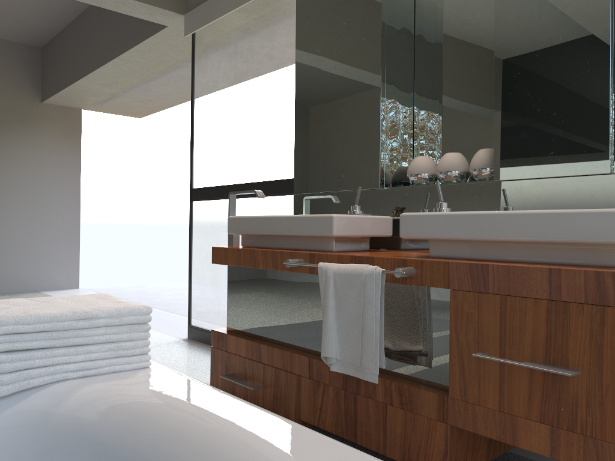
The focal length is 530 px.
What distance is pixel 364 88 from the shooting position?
2.45 meters

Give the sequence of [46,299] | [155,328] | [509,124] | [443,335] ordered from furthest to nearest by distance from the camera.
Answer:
[155,328]
[509,124]
[443,335]
[46,299]

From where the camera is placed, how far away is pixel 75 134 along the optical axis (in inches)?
269

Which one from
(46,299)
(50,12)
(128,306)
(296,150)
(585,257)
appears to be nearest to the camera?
(128,306)

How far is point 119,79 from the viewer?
546 centimetres

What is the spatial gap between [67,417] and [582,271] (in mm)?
1164

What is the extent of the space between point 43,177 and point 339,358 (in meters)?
5.95

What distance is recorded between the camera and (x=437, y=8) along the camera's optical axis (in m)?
2.43

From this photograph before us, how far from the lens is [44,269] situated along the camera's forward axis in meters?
6.59

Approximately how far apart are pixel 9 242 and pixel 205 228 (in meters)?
2.36

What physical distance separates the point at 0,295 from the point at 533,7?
20.6ft

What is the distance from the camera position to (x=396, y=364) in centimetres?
178

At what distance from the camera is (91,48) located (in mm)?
5243

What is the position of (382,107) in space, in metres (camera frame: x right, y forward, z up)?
(0.33, 2.38, 0.52)

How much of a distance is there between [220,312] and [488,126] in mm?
7330

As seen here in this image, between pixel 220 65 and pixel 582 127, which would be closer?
pixel 582 127

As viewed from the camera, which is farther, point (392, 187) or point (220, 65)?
point (220, 65)

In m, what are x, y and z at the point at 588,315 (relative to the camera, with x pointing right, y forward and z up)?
(0.67, 1.28, -0.22)

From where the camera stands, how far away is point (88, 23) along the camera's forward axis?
532 cm

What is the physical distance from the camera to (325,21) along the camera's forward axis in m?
2.65

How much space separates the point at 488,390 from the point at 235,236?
163 cm

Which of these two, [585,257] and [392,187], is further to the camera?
[392,187]

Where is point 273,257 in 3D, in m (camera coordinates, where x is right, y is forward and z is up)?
(-0.14, 2.21, -0.14)
